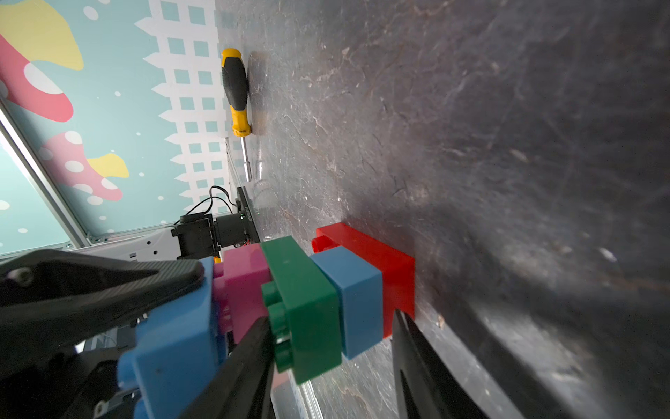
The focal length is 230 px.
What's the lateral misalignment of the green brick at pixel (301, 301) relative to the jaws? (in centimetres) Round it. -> From here, 1 centimetre left.
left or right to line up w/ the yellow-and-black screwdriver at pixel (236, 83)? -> Hmm, left.
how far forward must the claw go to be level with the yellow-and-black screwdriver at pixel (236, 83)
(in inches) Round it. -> Something like 11 inches.
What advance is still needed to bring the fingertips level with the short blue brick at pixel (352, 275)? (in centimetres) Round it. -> Looks like 1 centimetre.
